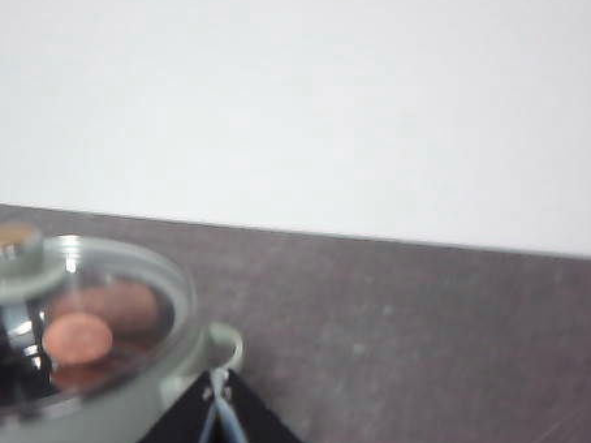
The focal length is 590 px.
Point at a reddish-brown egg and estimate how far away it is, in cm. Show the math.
Position in the image: (80, 336)
Edge pixels: (45, 348), (111, 330)
Apparent size = √((111 - 45)² + (348 - 330)²) = 68 px
Actual size ≈ 5.8 cm
Depth = focal length · actual size / apparent size = 590 · 5.8 / 68 = 50.3 cm
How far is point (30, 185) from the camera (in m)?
1.009
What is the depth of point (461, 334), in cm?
58.6
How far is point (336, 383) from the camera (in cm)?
53.2
